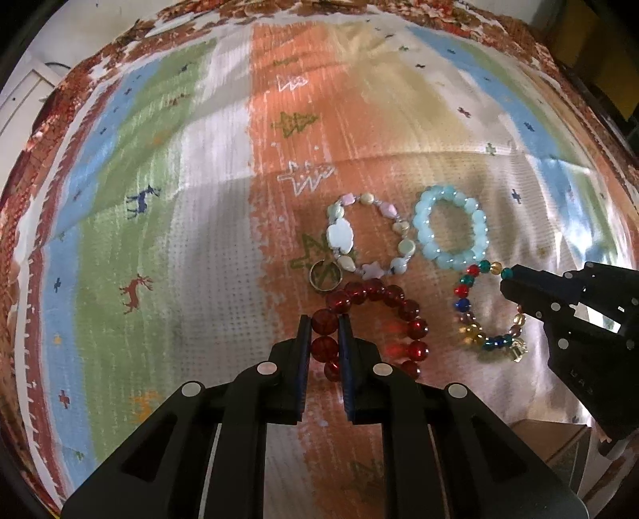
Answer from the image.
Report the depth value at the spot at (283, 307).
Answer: 141 mm.
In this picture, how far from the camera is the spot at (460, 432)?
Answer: 47 mm.
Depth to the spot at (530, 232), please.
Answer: 162 mm.
